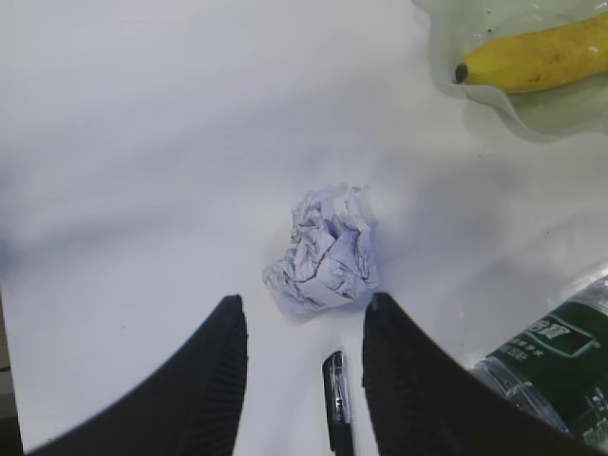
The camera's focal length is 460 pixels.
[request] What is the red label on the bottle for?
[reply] The label is green, not red
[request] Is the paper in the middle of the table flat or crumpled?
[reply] Crumpled
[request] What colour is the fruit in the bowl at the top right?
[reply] Yellow
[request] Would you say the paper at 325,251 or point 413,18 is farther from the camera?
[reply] Point 413,18
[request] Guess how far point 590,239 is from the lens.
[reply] Around 307 mm
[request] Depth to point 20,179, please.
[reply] Around 353 mm
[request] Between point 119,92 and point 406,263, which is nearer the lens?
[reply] Point 406,263
